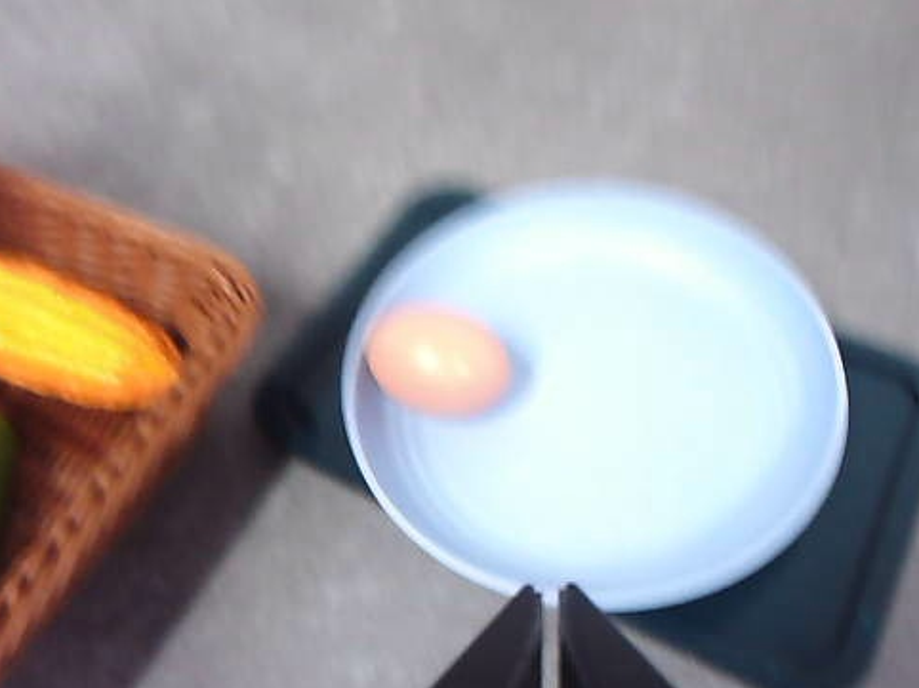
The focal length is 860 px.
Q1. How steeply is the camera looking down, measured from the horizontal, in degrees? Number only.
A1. 53

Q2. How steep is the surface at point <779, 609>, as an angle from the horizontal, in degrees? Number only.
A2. 2

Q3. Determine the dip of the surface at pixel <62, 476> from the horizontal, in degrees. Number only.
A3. 3

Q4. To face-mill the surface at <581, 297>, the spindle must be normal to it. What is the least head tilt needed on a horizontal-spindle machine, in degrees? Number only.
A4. 85

